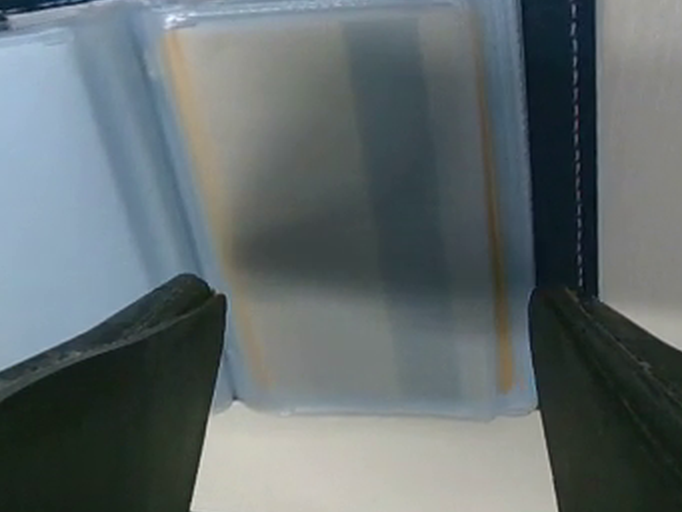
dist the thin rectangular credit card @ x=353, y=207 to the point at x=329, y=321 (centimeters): 3.0
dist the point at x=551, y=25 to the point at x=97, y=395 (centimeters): 9.2
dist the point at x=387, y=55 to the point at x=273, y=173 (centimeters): 3.3
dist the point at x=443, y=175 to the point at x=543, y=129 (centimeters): 2.0
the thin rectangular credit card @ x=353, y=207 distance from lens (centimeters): 15.1
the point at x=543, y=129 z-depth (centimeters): 13.8
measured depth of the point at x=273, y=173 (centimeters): 15.1
